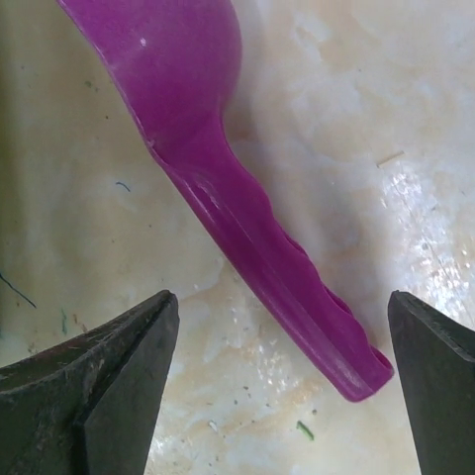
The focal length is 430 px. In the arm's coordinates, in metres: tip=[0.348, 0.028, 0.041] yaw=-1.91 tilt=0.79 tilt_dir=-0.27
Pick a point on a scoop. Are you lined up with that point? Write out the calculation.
Scoop: at (166, 42)
Where the gripper would land if lowered straight down: (285, 299)
Offset right in the image ~ -0.030 m
Offset up in the image ~ 0.076 m
Image right, in the arm's axes = (cos(yaw), sin(yaw)) = (cos(-1.91), sin(-1.91)) = (-0.333, -0.943)
Image up, in the arm's axes = (-sin(yaw), cos(yaw)) = (0.943, -0.333)
Move = offset right * image right + offset up * image up = -0.030 * (-0.333, -0.943) + 0.076 * (0.943, -0.333) = (0.082, 0.003) m
Target = tip + move = (0.348, 0.028) + (0.082, 0.003) = (0.430, 0.031) m
Distance to move = sqrt(0.082**2 + 0.003**2) = 0.082 m
Lined up (within 0.02 m)? 0.082 >= 0.02, so no
